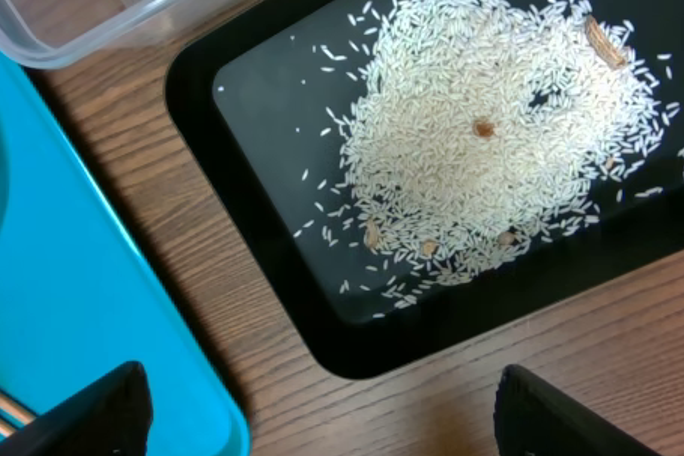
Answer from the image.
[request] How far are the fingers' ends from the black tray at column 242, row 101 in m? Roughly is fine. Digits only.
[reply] 0.20
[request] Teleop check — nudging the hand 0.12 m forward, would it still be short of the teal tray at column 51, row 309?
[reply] yes
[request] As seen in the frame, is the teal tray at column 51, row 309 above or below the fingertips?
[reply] above
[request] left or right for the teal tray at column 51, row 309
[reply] left
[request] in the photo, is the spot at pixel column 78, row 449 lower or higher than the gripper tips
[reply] lower
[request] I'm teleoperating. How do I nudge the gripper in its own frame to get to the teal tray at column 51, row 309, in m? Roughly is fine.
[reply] 0.17 left, 0.11 down and 0.18 forward
